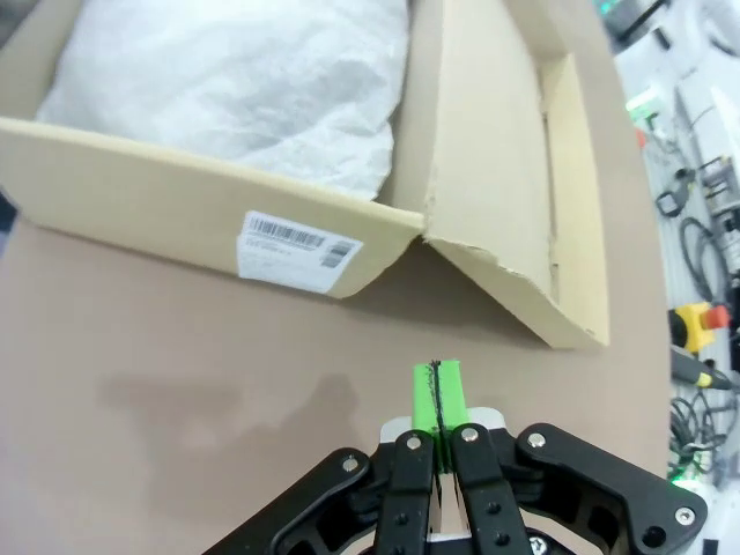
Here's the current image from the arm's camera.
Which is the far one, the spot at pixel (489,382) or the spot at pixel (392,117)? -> The spot at pixel (489,382)
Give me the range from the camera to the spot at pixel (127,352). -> 21.1cm
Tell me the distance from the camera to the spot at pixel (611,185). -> 41.0cm
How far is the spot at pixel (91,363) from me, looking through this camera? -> 20.1cm
